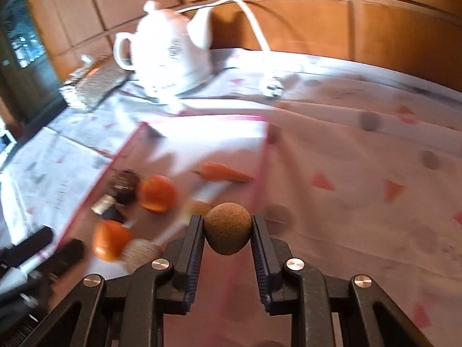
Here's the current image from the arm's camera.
In terms of distance to the camera, between the cloth at pixel (397,179) and the tan round fruit at pixel (228,224) the larger belongs to the cloth.
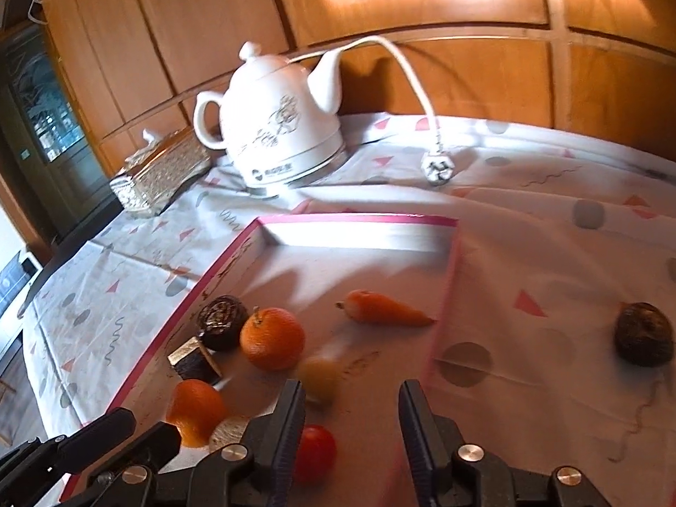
In terms of distance to the camera, between the shallow pink-rimmed tray and the red tomato the larger belongs to the shallow pink-rimmed tray.
